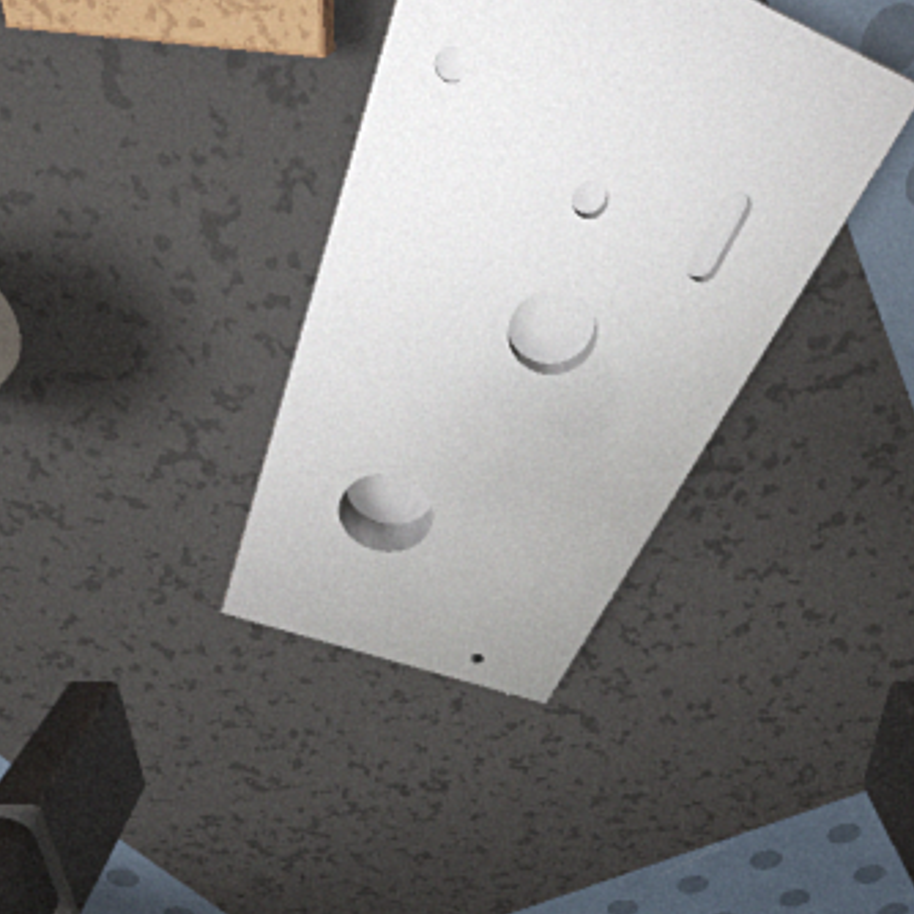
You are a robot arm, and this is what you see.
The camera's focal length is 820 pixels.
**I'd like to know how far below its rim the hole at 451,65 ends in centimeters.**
0.4cm

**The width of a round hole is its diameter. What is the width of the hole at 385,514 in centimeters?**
2.5cm

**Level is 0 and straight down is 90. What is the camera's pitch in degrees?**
60 deg

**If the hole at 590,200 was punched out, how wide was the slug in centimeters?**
0.8cm

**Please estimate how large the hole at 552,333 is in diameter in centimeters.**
2.1cm

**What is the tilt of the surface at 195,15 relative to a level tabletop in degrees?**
0 deg

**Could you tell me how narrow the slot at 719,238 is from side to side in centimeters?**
0.7cm

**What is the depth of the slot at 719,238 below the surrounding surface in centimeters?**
0.4cm

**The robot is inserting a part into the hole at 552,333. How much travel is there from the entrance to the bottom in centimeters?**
0.7cm

